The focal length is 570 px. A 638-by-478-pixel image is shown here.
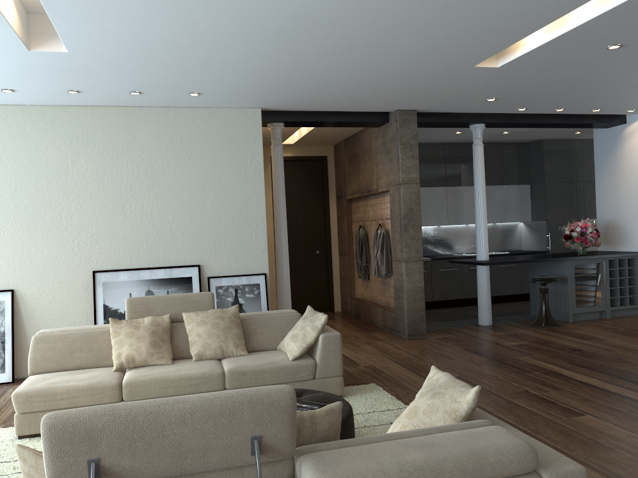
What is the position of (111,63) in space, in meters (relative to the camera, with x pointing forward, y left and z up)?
(4.92, 1.79, 1.52)

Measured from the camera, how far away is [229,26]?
164 inches

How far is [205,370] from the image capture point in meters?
4.59

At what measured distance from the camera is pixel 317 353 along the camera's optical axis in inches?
191

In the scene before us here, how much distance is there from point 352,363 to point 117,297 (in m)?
2.74

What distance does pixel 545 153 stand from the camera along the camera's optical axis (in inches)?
415

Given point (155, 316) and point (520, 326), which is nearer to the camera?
point (155, 316)

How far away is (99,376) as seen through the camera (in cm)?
453

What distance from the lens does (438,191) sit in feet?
34.3

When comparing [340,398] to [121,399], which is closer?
[340,398]

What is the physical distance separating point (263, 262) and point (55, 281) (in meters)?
2.33

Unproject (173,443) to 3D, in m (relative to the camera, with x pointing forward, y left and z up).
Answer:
(1.80, 0.46, -0.65)

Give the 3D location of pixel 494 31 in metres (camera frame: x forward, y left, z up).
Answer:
(4.54, -1.40, 1.66)

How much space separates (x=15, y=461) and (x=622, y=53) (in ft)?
19.8

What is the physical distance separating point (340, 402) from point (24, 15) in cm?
403

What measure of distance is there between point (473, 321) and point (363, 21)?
219 inches

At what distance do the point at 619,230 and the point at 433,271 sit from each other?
9.82 feet

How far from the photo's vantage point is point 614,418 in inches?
162

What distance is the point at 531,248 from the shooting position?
11.0m

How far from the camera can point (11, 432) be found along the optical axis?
439 cm

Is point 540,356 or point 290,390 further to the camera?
point 540,356

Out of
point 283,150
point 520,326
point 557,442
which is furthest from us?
point 283,150

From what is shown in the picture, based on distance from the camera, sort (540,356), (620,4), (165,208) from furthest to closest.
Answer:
(165,208) → (540,356) → (620,4)
